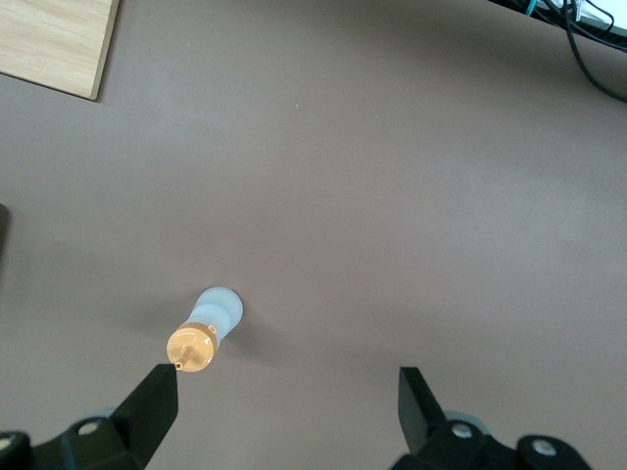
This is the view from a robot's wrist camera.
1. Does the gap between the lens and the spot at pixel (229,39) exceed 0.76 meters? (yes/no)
no
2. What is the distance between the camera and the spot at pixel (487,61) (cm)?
55.8 centimeters
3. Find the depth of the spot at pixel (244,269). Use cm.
57.9 centimeters
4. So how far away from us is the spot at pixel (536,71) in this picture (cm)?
56.2 centimeters
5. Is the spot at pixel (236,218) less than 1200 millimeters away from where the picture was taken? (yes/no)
yes
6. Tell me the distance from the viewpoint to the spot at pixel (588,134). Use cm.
57.6 centimeters
